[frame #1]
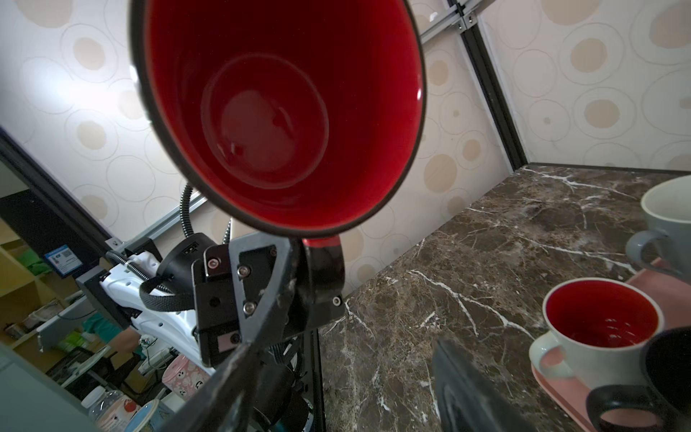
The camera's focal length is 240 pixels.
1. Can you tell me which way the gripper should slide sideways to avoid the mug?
Left
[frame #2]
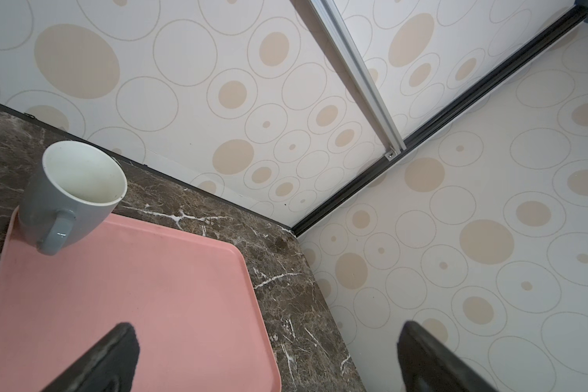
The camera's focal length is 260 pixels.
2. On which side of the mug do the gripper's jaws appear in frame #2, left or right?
Right
